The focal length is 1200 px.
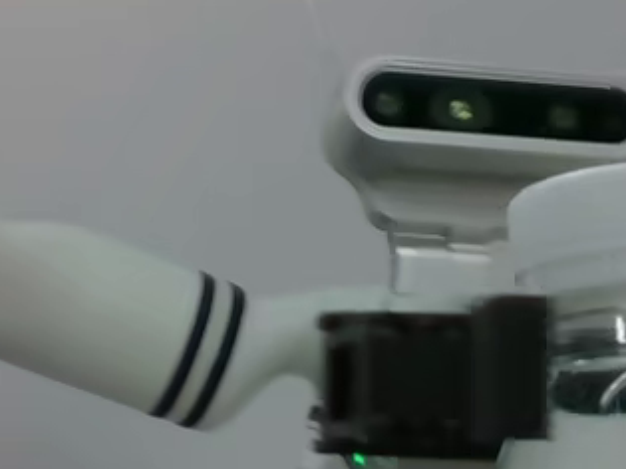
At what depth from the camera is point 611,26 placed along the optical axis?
813 mm

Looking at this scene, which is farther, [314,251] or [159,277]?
[314,251]

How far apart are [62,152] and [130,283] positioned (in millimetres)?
363

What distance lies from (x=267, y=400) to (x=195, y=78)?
0.729 ft

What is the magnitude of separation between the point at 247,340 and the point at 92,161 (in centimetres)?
36.6

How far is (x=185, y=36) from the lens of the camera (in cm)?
80.6

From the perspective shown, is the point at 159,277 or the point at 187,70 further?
the point at 187,70

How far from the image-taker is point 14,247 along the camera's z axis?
45.4 centimetres

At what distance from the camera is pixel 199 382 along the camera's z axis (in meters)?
0.472

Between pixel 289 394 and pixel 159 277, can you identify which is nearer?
pixel 159 277

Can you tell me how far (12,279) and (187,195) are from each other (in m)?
0.370

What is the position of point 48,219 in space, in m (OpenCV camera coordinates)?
(-0.176, -0.009, 0.816)

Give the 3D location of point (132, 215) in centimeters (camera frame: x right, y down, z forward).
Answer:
(-12.1, -1.2, 81.8)

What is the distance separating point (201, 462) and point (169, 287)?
0.380m

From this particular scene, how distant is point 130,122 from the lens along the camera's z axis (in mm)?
811

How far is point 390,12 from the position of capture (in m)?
0.808

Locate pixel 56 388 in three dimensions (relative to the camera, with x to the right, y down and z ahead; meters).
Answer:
(-0.173, 0.104, 0.819)

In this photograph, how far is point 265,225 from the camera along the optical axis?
0.822m

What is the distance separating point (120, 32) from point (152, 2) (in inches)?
1.12

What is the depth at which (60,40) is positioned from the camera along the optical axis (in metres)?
0.804

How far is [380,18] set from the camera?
80.9 cm
